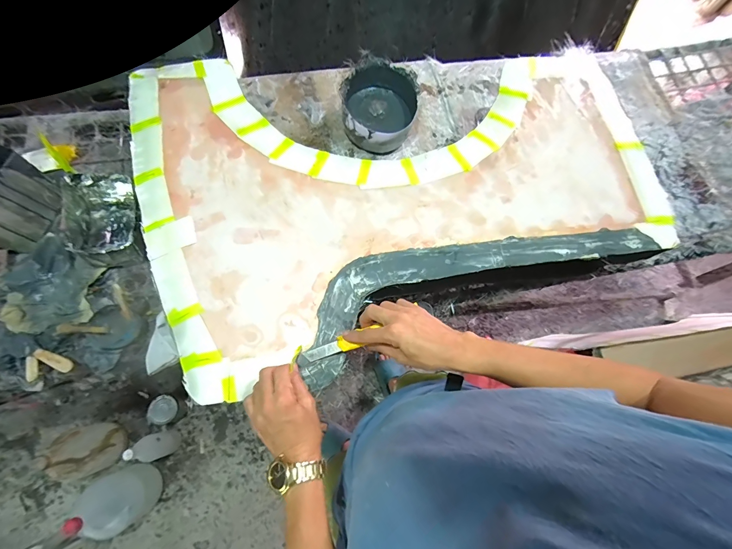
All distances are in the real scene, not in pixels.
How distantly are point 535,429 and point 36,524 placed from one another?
5.515 feet

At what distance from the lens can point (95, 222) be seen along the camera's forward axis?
67.9cm

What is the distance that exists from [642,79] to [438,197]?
0.778 metres

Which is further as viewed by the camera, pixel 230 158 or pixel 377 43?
pixel 377 43

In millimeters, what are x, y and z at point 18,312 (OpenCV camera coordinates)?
(-654, 71, 611)

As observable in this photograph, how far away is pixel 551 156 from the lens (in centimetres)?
60.5

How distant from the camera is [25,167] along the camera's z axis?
61.3 cm

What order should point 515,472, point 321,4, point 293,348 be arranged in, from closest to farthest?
point 515,472
point 293,348
point 321,4

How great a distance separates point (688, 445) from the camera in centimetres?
19.4

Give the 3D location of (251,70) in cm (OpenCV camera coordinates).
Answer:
(-44.7, -79.3, 126.5)

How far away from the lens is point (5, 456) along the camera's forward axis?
1166mm

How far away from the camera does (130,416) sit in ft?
4.036

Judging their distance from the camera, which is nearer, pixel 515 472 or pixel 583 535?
pixel 583 535

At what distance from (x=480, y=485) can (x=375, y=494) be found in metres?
0.122

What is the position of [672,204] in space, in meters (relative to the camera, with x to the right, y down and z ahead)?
(0.736, -0.167, 0.779)

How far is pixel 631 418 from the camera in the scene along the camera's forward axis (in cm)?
23.3

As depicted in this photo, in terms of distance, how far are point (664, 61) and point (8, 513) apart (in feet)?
8.095

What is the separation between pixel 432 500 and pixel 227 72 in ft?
2.431

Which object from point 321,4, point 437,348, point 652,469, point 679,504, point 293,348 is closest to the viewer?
point 679,504

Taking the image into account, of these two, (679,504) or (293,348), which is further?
(293,348)

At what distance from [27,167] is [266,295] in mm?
556

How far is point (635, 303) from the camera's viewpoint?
150.9 cm

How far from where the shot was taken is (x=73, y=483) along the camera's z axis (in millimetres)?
1176
